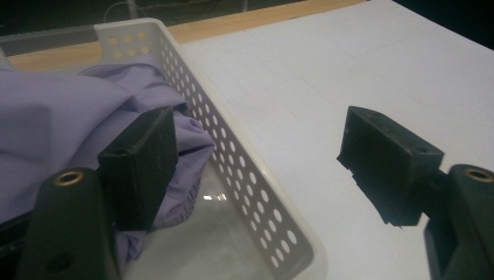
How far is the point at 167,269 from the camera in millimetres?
247

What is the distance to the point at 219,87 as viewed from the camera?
1.410 ft

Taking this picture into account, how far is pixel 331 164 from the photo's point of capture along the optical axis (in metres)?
0.342
